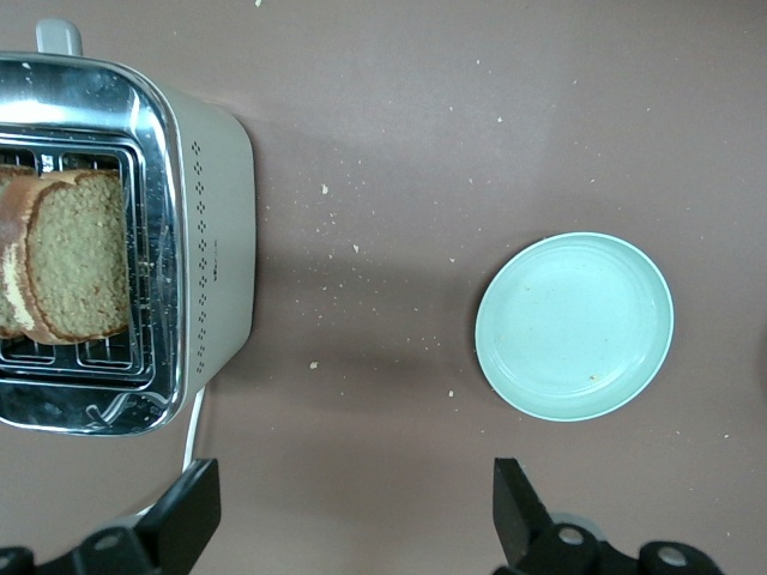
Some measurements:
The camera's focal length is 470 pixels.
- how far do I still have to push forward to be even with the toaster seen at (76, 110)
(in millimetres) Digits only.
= 120
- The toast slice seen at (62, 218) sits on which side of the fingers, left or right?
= left
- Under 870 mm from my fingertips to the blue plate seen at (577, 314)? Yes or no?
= yes
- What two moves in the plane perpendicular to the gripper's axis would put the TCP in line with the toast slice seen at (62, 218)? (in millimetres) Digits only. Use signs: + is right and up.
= -174, 95
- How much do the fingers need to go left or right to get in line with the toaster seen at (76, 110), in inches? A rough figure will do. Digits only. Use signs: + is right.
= -7
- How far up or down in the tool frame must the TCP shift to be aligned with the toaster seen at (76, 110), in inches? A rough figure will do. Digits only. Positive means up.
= 6
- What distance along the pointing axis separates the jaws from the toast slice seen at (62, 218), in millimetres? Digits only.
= 105
